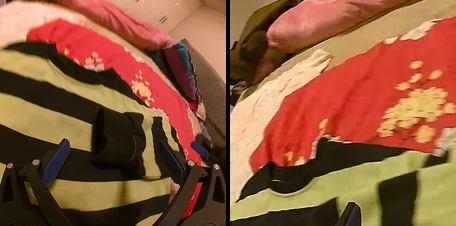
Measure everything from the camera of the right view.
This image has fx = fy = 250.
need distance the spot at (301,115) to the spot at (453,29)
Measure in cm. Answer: About 31.0 cm, straight-line.
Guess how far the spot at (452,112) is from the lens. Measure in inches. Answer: It's about 10.0 in away.
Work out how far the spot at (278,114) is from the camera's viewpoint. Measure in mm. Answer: The spot at (278,114) sits about 546 mm away.
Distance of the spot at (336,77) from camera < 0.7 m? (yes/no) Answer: Yes.
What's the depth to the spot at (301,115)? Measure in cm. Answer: The depth is 47.2 cm.
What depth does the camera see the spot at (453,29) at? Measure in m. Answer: Maybe 0.353 m.
